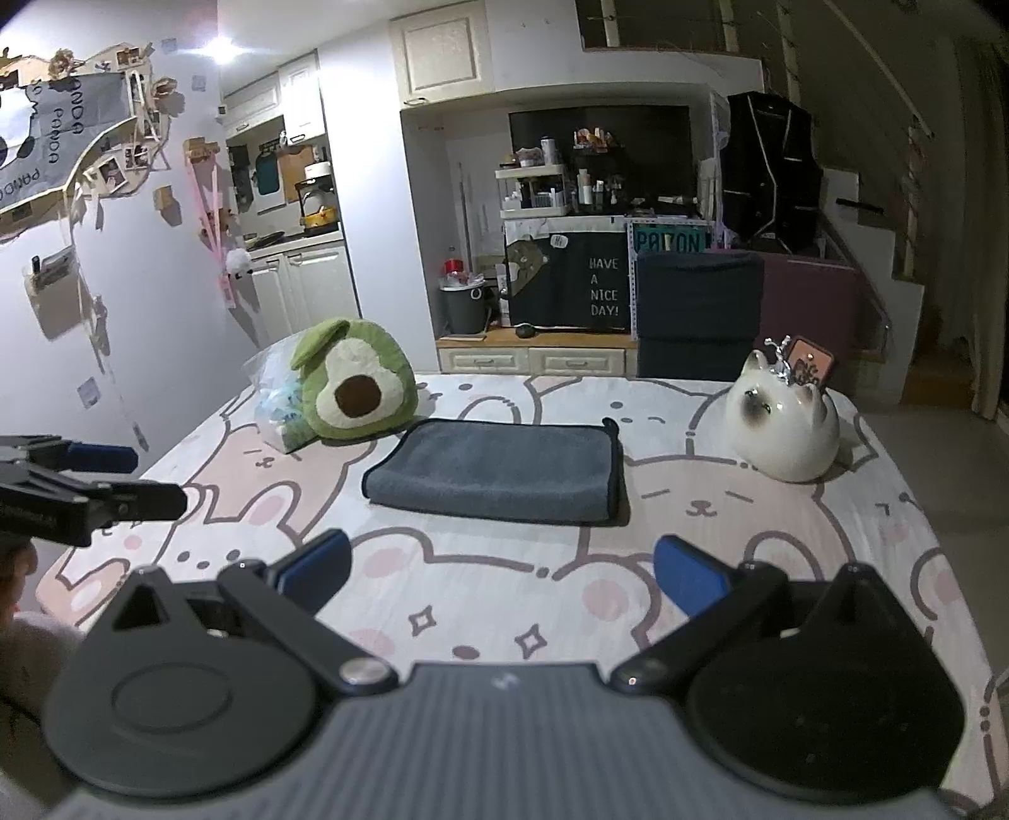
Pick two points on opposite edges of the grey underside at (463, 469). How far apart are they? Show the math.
Actual span ≈ 28.5 cm
Edges: (379, 465), (610, 476)
Span in pixels = sqrt((610 - 379)^2 + (476 - 465)^2) = 231 px
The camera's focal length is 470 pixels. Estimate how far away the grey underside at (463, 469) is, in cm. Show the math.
Distance = focal length * actual span / span in pixels = 470 * 28.5 / 231 = 58.0 cm
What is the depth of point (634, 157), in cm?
206.4
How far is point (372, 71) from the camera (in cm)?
172.0
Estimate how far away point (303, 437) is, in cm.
68.7
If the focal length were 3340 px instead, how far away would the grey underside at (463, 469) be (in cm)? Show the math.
Distance = focal length * actual span / span in pixels = 3340 * 28.5 / 231 = 412.1 cm
